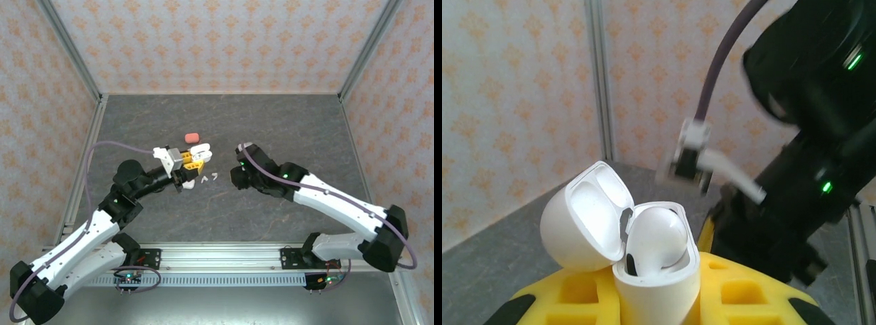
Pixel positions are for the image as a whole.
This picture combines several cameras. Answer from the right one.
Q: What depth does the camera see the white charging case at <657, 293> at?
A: 5.7 cm
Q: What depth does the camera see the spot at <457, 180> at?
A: 57.4 cm
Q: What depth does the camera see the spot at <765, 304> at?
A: 6.0 cm
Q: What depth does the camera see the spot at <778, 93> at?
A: 14.6 cm
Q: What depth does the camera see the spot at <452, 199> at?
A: 57.0 cm
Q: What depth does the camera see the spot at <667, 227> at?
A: 6.4 cm
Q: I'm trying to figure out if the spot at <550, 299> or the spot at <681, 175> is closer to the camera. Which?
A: the spot at <550, 299>
